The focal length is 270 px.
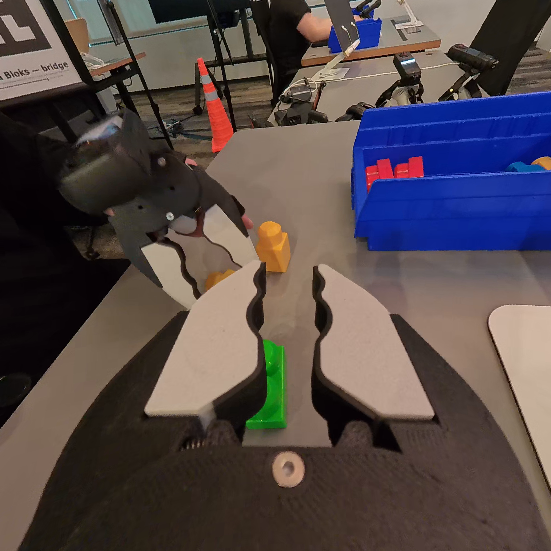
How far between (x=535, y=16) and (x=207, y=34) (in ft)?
15.63

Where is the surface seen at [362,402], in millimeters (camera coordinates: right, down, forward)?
(22, 31, 64)

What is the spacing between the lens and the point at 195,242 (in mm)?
406

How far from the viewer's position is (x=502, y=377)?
208mm

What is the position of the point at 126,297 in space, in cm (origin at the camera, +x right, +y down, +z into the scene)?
(-18.6, 2.8, 34.6)

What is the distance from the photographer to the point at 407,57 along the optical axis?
73.1 centimetres

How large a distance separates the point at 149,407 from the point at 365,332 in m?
0.06

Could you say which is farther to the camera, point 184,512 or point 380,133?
point 380,133

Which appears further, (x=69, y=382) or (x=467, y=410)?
(x=69, y=382)

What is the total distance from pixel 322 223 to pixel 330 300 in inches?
12.04

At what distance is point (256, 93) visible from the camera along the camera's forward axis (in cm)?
405.7

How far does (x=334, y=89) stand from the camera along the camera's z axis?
1187mm

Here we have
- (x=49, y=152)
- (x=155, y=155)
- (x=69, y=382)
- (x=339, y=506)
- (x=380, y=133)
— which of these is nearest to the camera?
(x=339, y=506)

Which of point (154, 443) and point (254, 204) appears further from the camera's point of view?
point (254, 204)

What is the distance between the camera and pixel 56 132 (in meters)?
1.44

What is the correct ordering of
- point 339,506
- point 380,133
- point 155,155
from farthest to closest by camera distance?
point 380,133
point 155,155
point 339,506

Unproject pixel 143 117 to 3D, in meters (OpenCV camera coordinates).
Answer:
(-1.871, -2.272, 4.005)

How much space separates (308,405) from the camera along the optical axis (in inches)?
8.67

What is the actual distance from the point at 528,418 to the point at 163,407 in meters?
0.25

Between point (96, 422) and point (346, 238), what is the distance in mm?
337

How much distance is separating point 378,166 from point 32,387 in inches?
20.16

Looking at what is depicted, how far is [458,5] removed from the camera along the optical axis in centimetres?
345.6

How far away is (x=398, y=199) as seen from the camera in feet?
0.87
